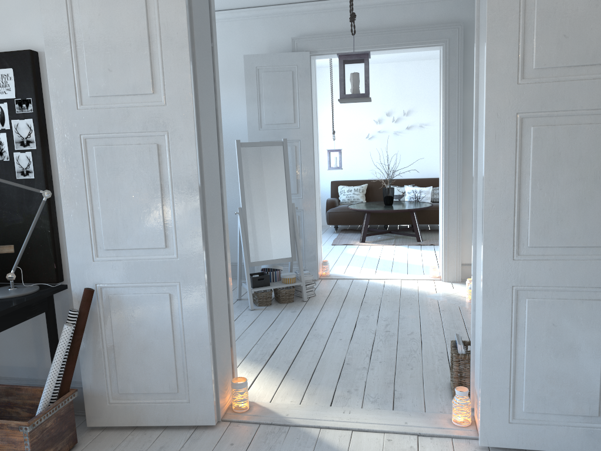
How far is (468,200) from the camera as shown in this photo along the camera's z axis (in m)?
5.18

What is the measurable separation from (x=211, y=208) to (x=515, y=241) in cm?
142

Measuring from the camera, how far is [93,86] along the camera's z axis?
7.83 ft

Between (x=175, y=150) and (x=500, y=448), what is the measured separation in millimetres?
2019

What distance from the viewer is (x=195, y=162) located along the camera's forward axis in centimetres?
242

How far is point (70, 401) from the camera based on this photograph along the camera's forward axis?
2483 mm

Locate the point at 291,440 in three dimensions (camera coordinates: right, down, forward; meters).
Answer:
(-0.04, 0.99, 2.51)

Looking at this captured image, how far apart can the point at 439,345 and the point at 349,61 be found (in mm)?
2063

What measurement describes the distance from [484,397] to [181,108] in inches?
74.2

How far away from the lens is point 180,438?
256 cm

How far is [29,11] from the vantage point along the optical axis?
255 centimetres

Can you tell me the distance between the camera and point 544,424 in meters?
2.28

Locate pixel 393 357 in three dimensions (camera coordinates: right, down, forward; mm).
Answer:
(616, 809, 3445)

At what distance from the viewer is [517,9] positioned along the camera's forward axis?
2037mm

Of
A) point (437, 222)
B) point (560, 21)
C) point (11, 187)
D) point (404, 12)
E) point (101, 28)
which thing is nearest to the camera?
point (560, 21)

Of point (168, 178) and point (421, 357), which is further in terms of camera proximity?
point (421, 357)

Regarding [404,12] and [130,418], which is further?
[404,12]

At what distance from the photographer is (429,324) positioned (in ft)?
13.3

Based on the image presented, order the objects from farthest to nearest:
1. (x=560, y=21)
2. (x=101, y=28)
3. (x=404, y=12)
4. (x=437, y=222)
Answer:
(x=437, y=222) > (x=404, y=12) > (x=101, y=28) > (x=560, y=21)

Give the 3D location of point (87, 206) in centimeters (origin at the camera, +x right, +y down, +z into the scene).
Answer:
(-102, -14, 248)

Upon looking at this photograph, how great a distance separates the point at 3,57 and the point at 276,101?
301 cm

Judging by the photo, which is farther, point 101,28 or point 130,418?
point 130,418

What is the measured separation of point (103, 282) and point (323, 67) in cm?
744
